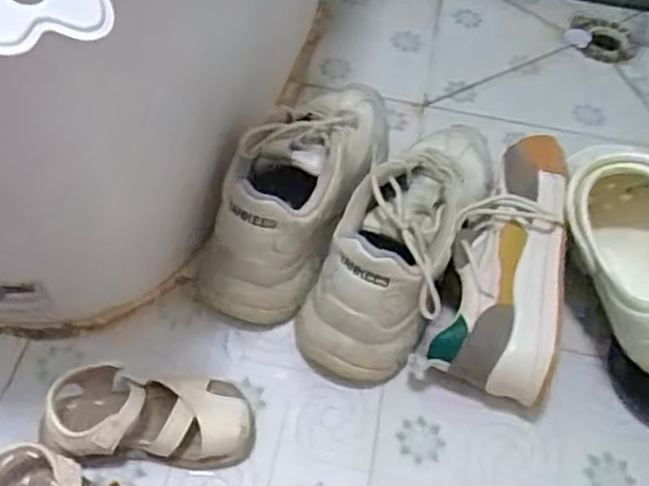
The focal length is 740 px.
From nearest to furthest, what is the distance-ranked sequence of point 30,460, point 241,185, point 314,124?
1. point 30,460
2. point 241,185
3. point 314,124

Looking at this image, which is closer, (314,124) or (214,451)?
(214,451)

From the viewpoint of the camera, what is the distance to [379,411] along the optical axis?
0.61 metres

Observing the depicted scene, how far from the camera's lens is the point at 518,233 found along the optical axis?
2.058ft

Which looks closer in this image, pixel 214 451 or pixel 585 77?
pixel 214 451

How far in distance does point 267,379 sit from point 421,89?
1.412 ft

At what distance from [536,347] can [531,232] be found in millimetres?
99

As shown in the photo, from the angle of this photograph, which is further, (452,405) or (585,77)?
(585,77)

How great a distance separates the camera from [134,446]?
558 millimetres

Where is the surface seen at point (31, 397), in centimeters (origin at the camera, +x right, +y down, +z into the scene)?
(-23.5, 12.4, 59.7)

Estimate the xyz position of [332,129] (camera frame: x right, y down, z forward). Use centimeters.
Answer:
(0.7, -10.1, 66.4)

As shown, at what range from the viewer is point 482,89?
2.895ft

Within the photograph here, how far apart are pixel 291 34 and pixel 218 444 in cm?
66.2

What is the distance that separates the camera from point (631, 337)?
56.5 cm

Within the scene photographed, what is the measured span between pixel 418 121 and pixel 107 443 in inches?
19.97

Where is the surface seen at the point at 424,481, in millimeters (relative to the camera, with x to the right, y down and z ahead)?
(78, 186, 579)

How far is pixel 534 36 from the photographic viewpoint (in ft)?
3.11

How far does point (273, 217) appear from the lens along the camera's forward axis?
0.59 meters

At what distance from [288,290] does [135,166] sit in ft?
0.65

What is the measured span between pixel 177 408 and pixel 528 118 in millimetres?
530

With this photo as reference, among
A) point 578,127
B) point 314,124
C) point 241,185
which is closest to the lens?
point 241,185

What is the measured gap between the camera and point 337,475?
574 mm

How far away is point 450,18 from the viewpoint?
962mm
